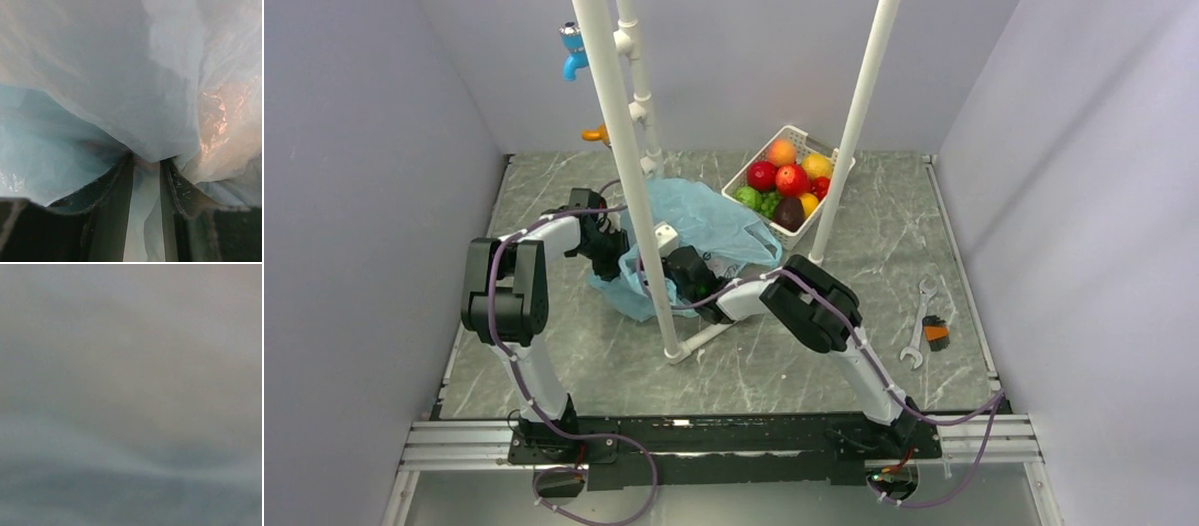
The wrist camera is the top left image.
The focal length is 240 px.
- What's the additional depth of the peach tint seen at 222,117 compared with pixel 49,65, in centimetres? Reply in plain English.
- Along the depth axis, the peach tint seen at 222,117 lies beyond pixel 49,65 by 2.8 cm.
- So how far away from us is pixel 179,202 in this picture, in centimetres? Reply in plain English.
- Relative to the camera, pixel 179,202 sits at a depth of 7.6 cm.
- What is the Euclidean distance between the peach tint seen at 222,117 and pixel 219,75, in centimetres? Reply in plain English.
- The distance of the peach tint seen at 222,117 from pixel 219,75 is about 2.5 cm.
- Is pixel 261,56 less than 24 cm out from the lens? Return a boolean.
- true
- Distance of pixel 4,111 from camera < 9 cm? Return a boolean.
- false
- What's the range from the camera to pixel 202,85, in centimetres? Reply in plain English.
- Pixel 202,85 has a depth from the camera of 13.2 cm.
- How far is pixel 219,75 from where the picture was taken, in centimetres? Reply in plain English.
- The estimated depth of pixel 219,75 from the camera is 13.0 cm.
